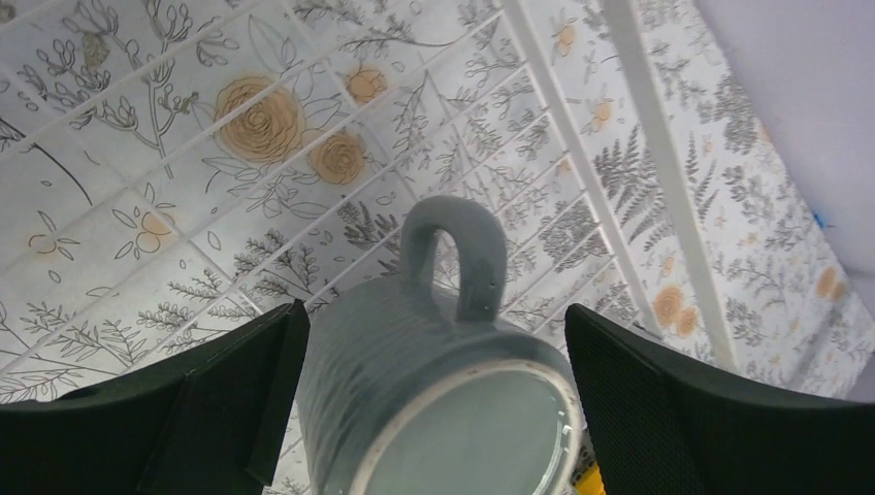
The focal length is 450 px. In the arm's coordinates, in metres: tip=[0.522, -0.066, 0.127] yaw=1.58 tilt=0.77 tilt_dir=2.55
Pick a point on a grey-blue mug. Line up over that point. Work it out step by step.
Grey-blue mug: pixel (433, 392)
Spot straight below the gripper: (339, 240)
Error right in the picture ≈ -0.011 m, after correcting for the viewing angle (in raw pixels, the point is right of the landing spot)
Error up in the picture ≈ -0.016 m
Picture right, in the arm's axes = (cos(yaw), sin(yaw)) = (cos(1.58), sin(1.58)) = (-0.009, 1.000)
Picture up, in the arm's axes = (-sin(yaw), cos(yaw)) = (-1.000, -0.009)
Move = error right * picture right + error up * picture up = -0.011 * (-0.009, 1.000) + (-0.016) * (-1.000, -0.009) = (0.016, -0.011) m
New position = tip + move = (0.522, -0.066) + (0.016, -0.011) = (0.538, -0.077) m
Length of the move = sqrt(0.016^2 + (-0.011)^2) = 0.019 m
Lined up before moving (within 0.02 m)? 0.019 < 0.02, so yes
